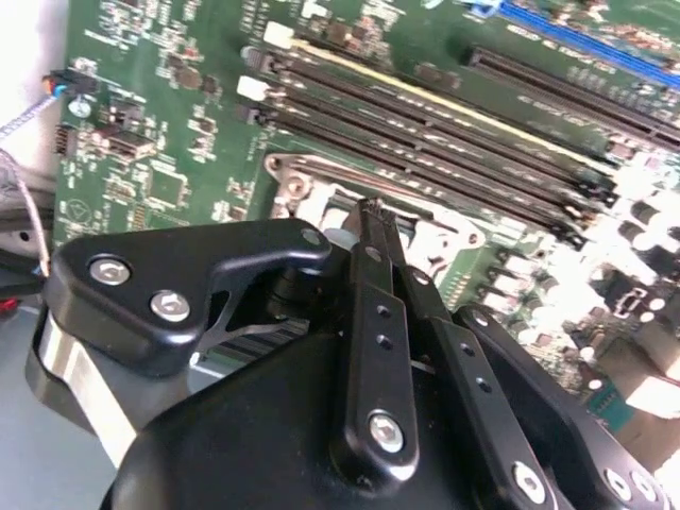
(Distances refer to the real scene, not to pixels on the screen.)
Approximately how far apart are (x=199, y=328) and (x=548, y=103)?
0.156 meters

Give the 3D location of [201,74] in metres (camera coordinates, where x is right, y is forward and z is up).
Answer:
(-0.056, 0.171, 0.073)

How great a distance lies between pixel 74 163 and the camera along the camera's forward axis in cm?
19.3

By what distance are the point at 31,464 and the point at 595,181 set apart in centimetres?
25.0

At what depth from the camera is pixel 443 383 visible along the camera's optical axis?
0.085 metres

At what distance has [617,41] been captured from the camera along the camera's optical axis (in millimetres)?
150

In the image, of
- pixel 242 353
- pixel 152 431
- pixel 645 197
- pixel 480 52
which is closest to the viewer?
pixel 152 431

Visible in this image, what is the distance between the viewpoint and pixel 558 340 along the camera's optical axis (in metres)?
0.210

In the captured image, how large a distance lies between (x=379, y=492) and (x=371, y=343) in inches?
1.03

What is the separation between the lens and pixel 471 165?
0.569ft

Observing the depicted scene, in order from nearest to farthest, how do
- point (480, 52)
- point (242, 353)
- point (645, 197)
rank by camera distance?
point (480, 52)
point (645, 197)
point (242, 353)

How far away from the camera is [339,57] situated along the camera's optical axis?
135mm

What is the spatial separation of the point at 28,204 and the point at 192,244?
14.0 cm

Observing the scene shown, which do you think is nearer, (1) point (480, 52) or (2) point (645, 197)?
(1) point (480, 52)

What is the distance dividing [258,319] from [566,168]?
0.140 metres

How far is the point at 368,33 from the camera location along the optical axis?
0.160m

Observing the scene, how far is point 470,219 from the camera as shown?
0.604 feet

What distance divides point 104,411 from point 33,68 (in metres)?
0.193

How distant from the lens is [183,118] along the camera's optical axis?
18.0cm

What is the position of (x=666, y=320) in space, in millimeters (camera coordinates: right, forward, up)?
(152, 192, -31)

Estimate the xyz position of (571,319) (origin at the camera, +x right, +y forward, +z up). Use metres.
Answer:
(0.113, 0.204, -0.033)

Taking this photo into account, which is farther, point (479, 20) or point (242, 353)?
point (242, 353)

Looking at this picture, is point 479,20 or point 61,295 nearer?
point 61,295
